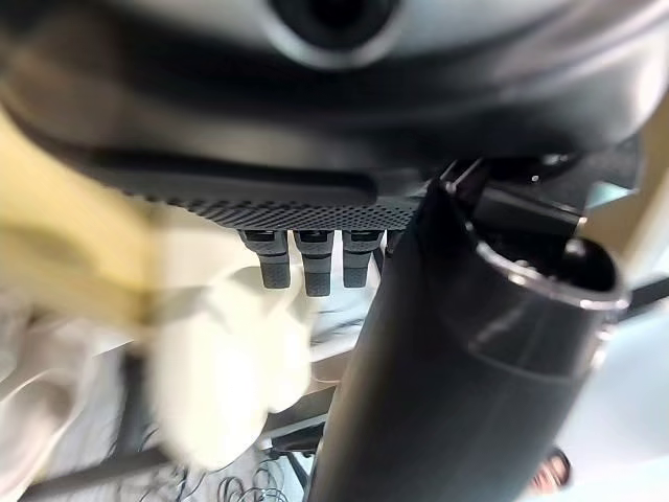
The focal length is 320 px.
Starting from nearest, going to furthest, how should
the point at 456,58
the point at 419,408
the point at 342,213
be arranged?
the point at 456,58 < the point at 419,408 < the point at 342,213

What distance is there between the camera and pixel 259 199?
0.205ft

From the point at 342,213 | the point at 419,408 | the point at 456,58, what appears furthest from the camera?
the point at 342,213

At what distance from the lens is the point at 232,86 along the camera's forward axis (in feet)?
0.14

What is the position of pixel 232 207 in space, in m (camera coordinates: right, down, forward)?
(-0.027, -0.012, 0.074)

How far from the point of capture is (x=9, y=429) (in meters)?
0.34

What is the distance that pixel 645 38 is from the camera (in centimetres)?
3.8

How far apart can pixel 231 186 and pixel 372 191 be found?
26mm

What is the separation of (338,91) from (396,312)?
0.133 ft

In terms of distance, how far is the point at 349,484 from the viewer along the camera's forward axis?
8.0 cm

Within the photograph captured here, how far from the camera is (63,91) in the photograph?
43mm

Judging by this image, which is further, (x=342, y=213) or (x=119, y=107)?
(x=342, y=213)

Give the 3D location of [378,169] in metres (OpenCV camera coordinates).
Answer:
(0.005, -0.016, 0.054)

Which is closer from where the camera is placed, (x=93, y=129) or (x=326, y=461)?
(x=93, y=129)

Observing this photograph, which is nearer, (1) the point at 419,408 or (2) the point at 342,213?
(1) the point at 419,408

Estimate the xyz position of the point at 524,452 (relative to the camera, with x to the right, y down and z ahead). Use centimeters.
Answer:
(3.4, 3.8, 6.1)

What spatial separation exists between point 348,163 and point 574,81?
33 millimetres

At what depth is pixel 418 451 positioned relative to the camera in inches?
2.57

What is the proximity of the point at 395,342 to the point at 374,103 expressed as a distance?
4.3cm

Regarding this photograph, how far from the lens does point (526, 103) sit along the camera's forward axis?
0.143 ft

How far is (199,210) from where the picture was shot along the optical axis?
0.241 ft

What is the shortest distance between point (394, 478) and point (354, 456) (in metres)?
0.01

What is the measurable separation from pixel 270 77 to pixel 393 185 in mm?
31
